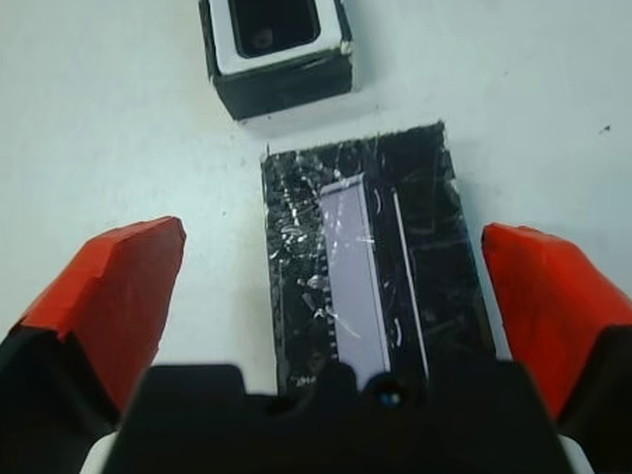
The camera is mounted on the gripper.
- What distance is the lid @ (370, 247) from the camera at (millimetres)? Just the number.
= 114
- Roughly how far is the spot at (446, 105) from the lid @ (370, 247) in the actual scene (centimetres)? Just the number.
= 6.6
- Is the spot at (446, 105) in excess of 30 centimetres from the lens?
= no
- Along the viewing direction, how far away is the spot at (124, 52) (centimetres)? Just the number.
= 18.9
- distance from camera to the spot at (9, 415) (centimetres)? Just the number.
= 6.5
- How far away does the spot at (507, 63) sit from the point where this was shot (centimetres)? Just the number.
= 14.7
